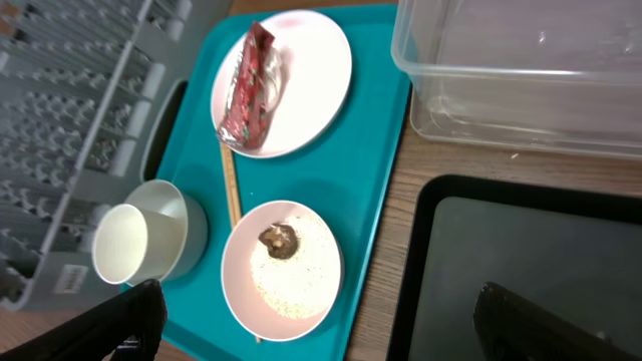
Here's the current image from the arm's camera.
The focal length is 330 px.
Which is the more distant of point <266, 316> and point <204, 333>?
point <204, 333>
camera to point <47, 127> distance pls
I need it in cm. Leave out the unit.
55.7
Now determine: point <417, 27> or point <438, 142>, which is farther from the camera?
point <438, 142>
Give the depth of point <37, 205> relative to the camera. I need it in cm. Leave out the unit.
50.9
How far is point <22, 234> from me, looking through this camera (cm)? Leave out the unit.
49.8
